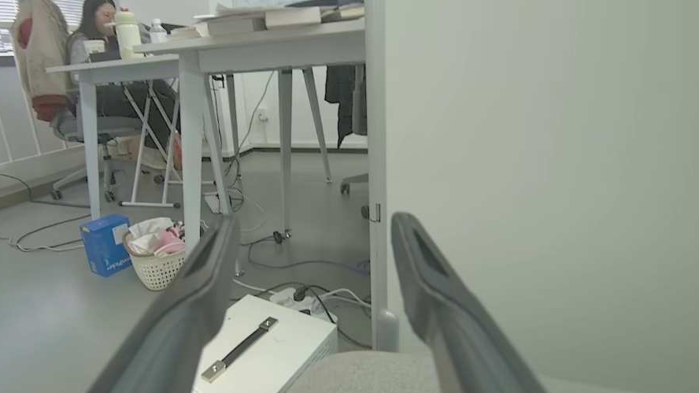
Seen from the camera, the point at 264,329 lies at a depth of 0.78 metres.
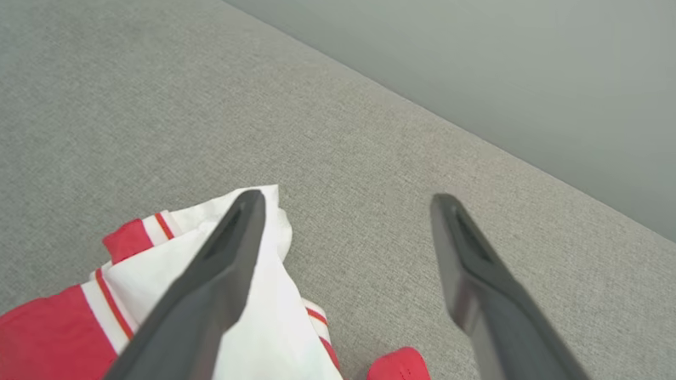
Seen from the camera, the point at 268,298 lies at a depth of 0.23 metres.
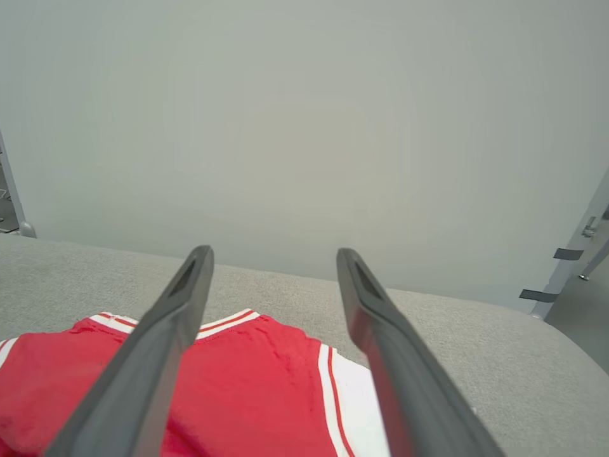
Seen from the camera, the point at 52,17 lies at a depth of 0.50 metres.
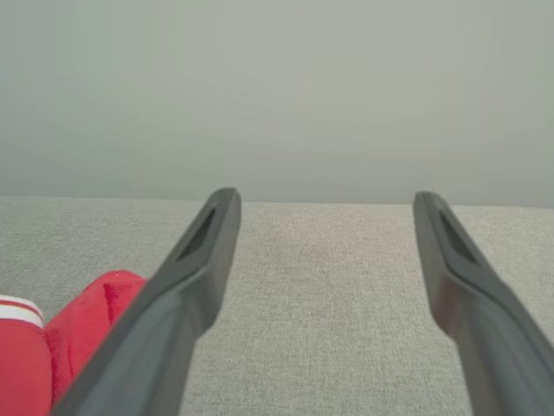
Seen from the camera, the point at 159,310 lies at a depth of 0.08 metres.
